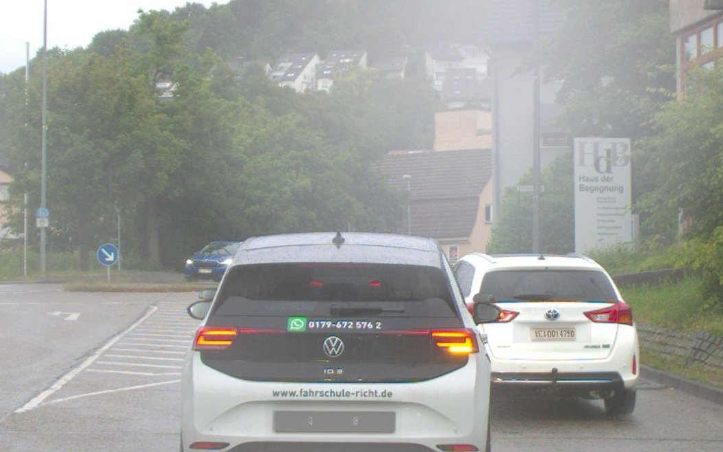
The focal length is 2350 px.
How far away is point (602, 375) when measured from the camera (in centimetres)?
1994

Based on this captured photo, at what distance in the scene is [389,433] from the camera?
12325 mm

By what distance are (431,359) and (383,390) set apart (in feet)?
1.00

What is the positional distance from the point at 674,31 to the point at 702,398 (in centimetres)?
3228

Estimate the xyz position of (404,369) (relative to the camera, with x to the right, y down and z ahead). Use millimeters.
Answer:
(226, 752, 12377)

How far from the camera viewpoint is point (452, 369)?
1239 centimetres

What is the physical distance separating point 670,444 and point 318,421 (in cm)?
612

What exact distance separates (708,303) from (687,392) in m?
6.39

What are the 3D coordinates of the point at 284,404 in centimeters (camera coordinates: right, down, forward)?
(-41, 93, 1234)

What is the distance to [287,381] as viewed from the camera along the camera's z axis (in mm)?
12521

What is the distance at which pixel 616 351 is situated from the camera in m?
19.9

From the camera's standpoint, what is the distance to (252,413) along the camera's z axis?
12.4 metres

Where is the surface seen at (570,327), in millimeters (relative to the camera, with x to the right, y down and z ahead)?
(1766, 850, 19843)

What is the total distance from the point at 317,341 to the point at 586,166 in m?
46.2

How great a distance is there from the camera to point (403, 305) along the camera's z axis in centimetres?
1247

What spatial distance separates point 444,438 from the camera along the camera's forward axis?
12.4m

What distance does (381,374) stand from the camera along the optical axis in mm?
12362
